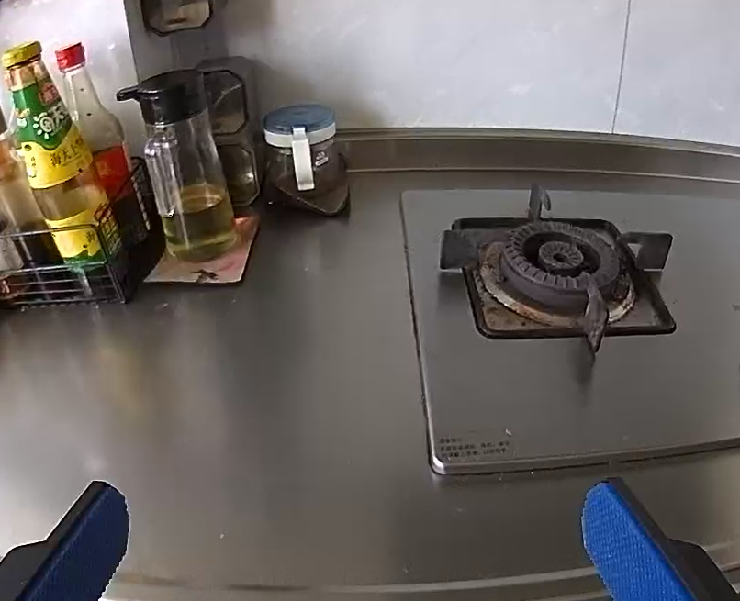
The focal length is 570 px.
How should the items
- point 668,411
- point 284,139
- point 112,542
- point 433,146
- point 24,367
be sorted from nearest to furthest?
1. point 112,542
2. point 668,411
3. point 24,367
4. point 284,139
5. point 433,146

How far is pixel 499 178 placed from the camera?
0.72m

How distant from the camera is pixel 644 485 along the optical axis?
0.35 metres

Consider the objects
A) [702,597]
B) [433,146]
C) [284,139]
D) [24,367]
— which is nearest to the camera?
[702,597]

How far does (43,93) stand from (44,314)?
23.6cm

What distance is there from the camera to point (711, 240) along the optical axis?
23.27 inches

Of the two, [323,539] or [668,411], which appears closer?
[323,539]

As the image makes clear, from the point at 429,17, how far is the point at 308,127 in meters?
0.21

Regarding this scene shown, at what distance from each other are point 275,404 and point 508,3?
55.4cm

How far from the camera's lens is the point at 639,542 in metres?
0.09

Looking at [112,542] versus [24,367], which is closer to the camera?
[112,542]

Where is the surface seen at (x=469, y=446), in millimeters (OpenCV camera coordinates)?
(69, 100, 377)

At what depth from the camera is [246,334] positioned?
1.617 feet

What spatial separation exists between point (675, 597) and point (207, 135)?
1.742 feet

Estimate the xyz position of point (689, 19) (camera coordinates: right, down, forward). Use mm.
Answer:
(443, -393, 619)

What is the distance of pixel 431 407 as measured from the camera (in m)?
0.41

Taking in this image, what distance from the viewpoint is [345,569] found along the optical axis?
318 millimetres

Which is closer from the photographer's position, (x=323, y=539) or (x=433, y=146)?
(x=323, y=539)

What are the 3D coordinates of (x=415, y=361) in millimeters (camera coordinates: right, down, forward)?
(37, 50, 461)

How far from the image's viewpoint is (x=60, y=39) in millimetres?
508

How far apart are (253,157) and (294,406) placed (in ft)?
1.13

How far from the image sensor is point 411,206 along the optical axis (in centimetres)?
64.4

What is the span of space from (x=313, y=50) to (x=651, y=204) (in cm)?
47.2
